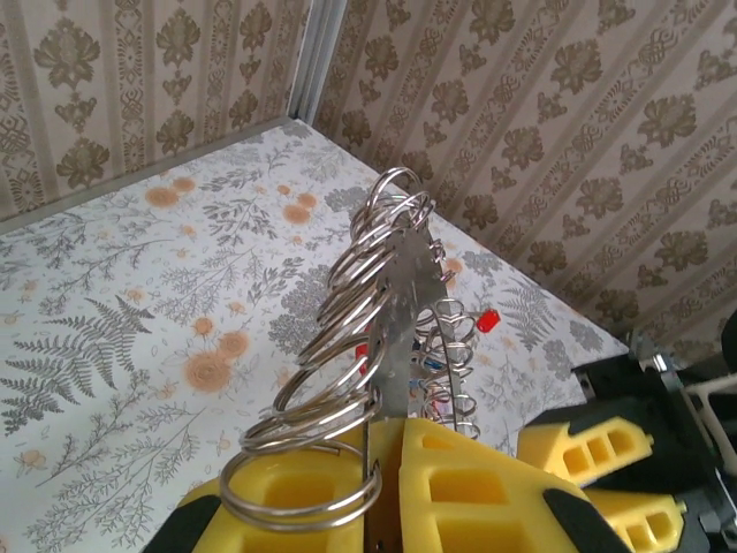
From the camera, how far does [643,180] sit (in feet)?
2.12

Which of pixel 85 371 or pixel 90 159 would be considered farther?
pixel 90 159

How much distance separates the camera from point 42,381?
0.40 m

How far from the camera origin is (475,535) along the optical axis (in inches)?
2.34

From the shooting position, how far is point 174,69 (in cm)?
59.0

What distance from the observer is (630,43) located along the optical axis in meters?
0.57

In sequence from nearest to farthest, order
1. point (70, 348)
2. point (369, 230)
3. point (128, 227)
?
point (369, 230) → point (70, 348) → point (128, 227)

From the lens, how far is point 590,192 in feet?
2.26

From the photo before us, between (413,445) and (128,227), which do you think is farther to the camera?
(128,227)

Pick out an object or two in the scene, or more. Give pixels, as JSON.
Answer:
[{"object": "keyring", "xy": [397, 288]}]

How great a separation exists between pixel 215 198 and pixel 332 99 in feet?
1.15

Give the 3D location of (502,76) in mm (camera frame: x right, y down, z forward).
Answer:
(197, -303, 675)

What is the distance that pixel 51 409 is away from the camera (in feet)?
1.27

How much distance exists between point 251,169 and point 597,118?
1.693ft

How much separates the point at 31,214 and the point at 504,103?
25.94 inches

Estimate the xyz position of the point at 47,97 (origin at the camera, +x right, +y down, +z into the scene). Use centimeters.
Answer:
(-34.6, -19.2, 47.3)

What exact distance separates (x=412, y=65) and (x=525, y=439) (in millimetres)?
673

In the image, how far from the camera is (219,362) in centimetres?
47.0
